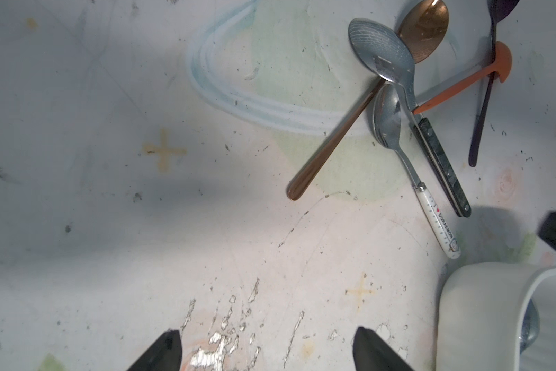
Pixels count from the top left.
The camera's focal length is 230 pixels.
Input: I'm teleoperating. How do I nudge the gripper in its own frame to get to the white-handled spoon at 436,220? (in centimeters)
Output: Right: 15.8 centimeters, down: 3.1 centimeters and forward: 12.4 centimeters
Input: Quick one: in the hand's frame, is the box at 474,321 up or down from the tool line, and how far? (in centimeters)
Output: Down: 9.2 centimeters
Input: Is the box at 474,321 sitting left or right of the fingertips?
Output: Right
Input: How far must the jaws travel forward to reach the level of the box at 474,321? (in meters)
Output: 0.070 meters
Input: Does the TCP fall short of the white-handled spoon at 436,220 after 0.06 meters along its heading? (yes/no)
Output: Yes
